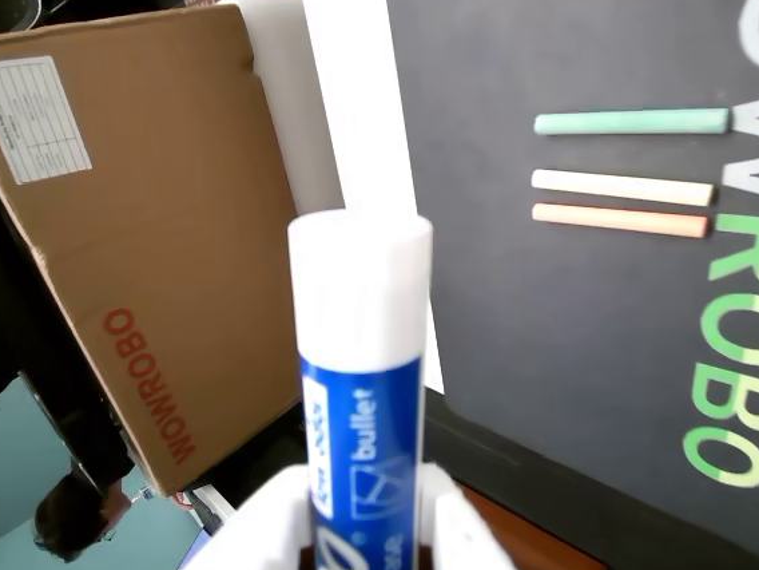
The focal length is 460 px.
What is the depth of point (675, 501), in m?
0.285
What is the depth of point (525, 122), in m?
0.248
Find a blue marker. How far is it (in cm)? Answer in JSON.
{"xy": [361, 414], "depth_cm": 8.1}
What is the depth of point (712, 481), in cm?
26.3
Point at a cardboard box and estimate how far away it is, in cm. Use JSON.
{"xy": [120, 135], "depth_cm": 34.0}
